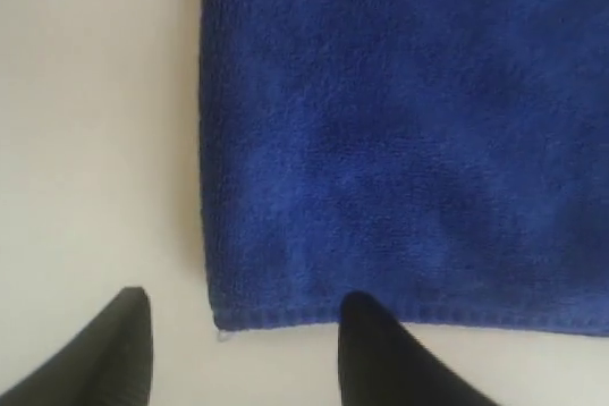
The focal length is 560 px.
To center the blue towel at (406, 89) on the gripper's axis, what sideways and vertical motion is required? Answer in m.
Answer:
Shift 0.047 m right and 0.042 m up.
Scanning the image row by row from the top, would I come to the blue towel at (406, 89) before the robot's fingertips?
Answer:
Yes.
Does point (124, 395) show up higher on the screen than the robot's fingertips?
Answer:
No.
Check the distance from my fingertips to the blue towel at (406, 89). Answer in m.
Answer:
I estimate 0.085 m.
